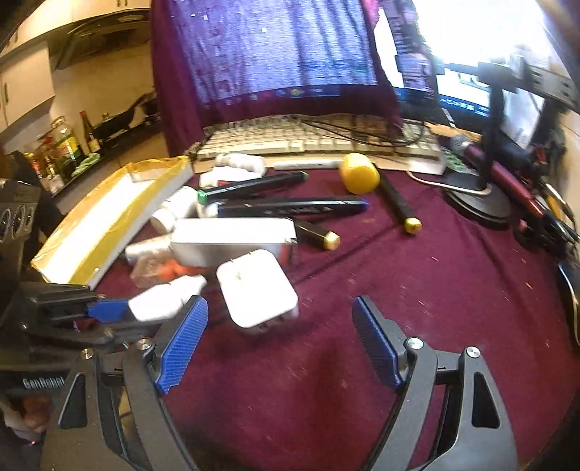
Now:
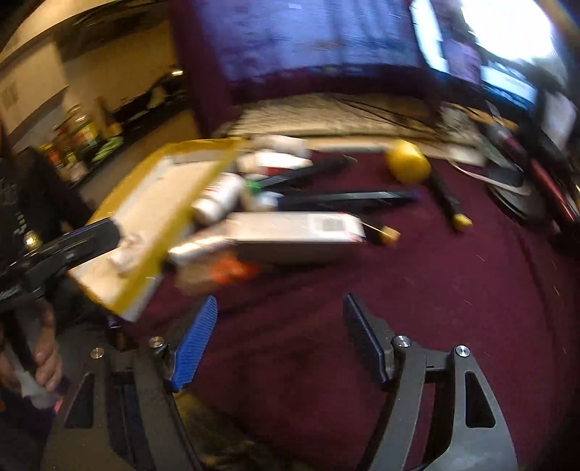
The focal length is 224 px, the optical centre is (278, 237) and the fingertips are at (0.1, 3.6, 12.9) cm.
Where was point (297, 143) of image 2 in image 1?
[254, 160]
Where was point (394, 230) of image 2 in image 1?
[338, 234]
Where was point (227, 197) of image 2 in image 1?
[182, 207]
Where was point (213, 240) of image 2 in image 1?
[163, 244]
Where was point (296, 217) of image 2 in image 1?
[232, 222]
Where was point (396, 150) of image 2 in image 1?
[347, 162]
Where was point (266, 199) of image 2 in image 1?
[213, 207]
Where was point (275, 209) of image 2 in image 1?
[217, 216]
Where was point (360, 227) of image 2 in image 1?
[294, 230]
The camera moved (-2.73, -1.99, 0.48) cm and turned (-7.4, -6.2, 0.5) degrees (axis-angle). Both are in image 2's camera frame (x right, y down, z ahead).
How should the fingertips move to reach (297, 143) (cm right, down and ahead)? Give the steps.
In image 1: (254, 160)
Lens distortion: too large to triangulate
Depth ≈ 27.8 cm
Right of the camera ≈ 2.4 cm
Down from the camera ≈ -12.5 cm
From the fingertips = (right, down, depth) − fingertips = (2.4, -12.5, 27.8) − (0.1, 3.6, 12.9) = (2.3, -16.1, 14.9) cm
Between the fingers? no
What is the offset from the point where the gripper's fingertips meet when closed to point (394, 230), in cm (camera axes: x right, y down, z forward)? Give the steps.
In image 1: (338, 234)
Lens distortion: too large to triangulate
Depth ≈ 16.6 cm
Right of the camera ≈ 9.5 cm
Down from the camera ≈ -0.6 cm
From the fingertips = (right, down, depth) − fingertips = (9.5, -0.6, 16.6) − (0.1, 3.6, 12.9) = (9.4, -4.2, 3.7) cm
Between the fingers? no
